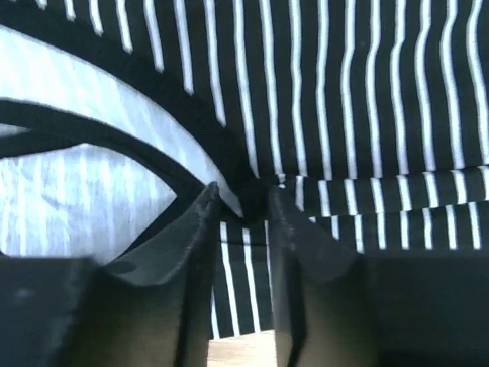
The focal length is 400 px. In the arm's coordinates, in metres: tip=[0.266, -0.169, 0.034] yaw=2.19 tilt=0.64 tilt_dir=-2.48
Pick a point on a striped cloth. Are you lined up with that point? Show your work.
Striped cloth: at (382, 50)
Spot straight below the gripper: (246, 189)
Error right in the picture ~ 0.049 m
Error up in the picture ~ 0.053 m
Picture right, in the arm's axes = (cos(yaw), sin(yaw)) = (cos(2.19), sin(2.19)) = (-0.580, 0.814)
Picture up, in the arm's axes = (-sin(yaw), cos(yaw)) = (-0.814, -0.580)
Move = error right * picture right + error up * picture up = 0.049 * (-0.580, 0.814) + 0.053 * (-0.814, -0.580) = (-0.072, 0.009) m
Goal = tip + move = (0.266, -0.169) + (-0.072, 0.009) = (0.194, -0.160) m
Distance to move = sqrt((-0.072)**2 + 0.009**2) = 0.073 m
Lined up (within 0.02 m)? 0.073 >= 0.02, so no
